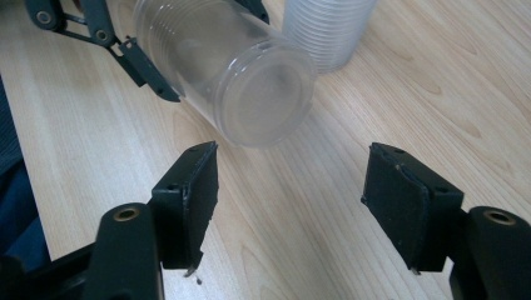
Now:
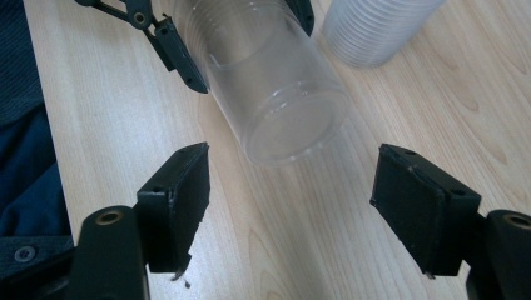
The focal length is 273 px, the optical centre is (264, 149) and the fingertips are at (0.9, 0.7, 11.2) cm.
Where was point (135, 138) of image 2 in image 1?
[116, 174]
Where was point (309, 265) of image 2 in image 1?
[309, 272]
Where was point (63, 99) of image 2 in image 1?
[41, 149]
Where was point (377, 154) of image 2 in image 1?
[367, 153]
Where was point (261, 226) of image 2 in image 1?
[252, 240]
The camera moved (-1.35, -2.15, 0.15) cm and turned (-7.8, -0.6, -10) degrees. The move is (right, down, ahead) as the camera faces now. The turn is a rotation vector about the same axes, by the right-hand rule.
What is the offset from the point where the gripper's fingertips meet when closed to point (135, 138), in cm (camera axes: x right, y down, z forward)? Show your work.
Match in image 1: (116, 174)
Lens distortion: small
Without the rotation = (116, 174) rotated by (7.8, 0.6, 10) degrees = (120, 111)
Disparity in y = 111 − 138 = -27 px
Pixels from centre = 111 − 149 = -38 px
Depth = (focal length × move down − pixels from centre × move ahead) ÷ disparity = (273 × (-2.15) − (-38) × 0.15) ÷ (-27) = (-586.95 − (-5.7)) ÷ (-27) = -581.25 ÷ (-27) = 21.5 cm
Right of the camera = (x − centre x) × depth ÷ focal length = (135 − 264) × 21.5 ÷ 273 = -10.2 cm
Down from the camera = (y − centre y) × depth ÷ focal length = (138 − 149) × 21.5 ÷ 273 = -0.9 cm
From the fingertips = (right, down, depth) − fingertips = (-10.2, -0.9, 21.5) − (0.9, 0.7, 11.2) = (-11.1, -1.6, 10.3) cm
If I closed now, would that point be between the fingertips? no
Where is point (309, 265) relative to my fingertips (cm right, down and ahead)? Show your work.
Match in image 1: (309, 272)
Lens distortion: small
Without the rotation = (309, 272) rotated by (7.8, 0.6, 10) degrees = (292, 236)
Disparity in y = 236 − 265 = -29 px
Pixels from centre = 236 − 149 = 87 px
Depth = (focal length × move down − pixels from centre × move ahead) ÷ disparity = (273 × (-2.15) − 87 × 0.15) ÷ (-29) = (-586.95 − 13.05) ÷ (-29) = -600 ÷ (-29) = 20.7 cm
Right of the camera = (x − centre x) × depth ÷ focal length = (309 − 264) × 20.7 ÷ 273 = 3.4 cm
Down from the camera = (y − centre y) × depth ÷ focal length = (265 − 149) × 20.7 ÷ 273 = 8.8 cm
From the fingertips = (right, down, depth) − fingertips = (3.4, 8.8, 20.7) − (0.9, 0.7, 11.2) = (2.5, 8.1, 9.5) cm
If I closed now, would that point be between the fingertips? no
